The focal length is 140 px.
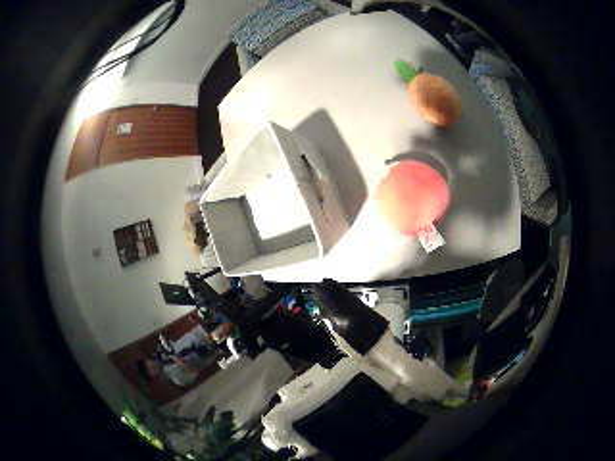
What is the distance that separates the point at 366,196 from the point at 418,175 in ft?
0.419

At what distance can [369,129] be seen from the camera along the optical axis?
0.804 feet

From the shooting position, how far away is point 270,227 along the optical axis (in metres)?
0.436

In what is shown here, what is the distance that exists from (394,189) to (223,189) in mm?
385

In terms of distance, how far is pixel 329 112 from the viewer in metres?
0.274

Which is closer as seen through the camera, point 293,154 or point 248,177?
point 293,154

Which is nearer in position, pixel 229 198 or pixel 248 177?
pixel 248 177

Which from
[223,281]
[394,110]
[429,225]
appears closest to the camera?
[429,225]

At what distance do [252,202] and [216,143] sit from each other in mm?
2250

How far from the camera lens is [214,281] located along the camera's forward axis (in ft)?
6.976

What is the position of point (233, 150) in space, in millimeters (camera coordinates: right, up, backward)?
(-268, 284, -468)

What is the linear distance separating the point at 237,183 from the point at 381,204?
1.118 ft

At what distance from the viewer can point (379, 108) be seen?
220 mm

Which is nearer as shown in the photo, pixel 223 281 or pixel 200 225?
pixel 200 225

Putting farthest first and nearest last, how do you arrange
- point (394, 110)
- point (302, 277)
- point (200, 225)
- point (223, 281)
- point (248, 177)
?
point (223, 281) → point (200, 225) → point (302, 277) → point (248, 177) → point (394, 110)

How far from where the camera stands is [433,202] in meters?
0.151

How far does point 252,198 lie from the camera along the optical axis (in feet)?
1.474

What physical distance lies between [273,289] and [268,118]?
3.679ft

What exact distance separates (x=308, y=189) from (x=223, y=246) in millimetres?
320

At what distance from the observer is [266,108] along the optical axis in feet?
1.166

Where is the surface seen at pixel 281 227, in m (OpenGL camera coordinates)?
(-0.069, -0.003, -0.413)

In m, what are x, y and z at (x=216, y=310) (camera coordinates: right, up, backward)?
(-0.600, -0.563, -0.790)

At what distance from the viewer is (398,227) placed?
19.5 cm
